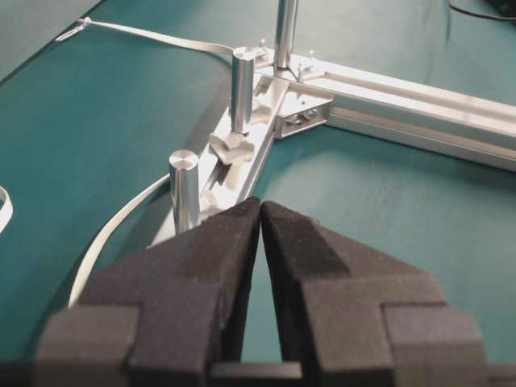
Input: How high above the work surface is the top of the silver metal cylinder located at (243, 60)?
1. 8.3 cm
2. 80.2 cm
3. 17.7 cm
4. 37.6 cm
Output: 1.
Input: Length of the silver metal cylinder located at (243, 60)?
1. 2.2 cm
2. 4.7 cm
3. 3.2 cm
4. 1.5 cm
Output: 2.
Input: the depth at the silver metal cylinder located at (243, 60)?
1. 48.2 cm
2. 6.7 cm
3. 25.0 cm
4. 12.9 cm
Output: 3.
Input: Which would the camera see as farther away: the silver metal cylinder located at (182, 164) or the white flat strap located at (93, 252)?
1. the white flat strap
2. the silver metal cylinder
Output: 1.
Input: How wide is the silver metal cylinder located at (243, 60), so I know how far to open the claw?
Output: 1.0 cm.
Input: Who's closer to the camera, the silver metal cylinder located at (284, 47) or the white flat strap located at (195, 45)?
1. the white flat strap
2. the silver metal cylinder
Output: 2.
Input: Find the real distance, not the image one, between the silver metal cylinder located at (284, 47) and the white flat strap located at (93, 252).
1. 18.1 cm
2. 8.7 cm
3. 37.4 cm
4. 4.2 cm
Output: 1.
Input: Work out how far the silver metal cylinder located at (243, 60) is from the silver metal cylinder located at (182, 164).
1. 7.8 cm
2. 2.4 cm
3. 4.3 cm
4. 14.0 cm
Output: 1.
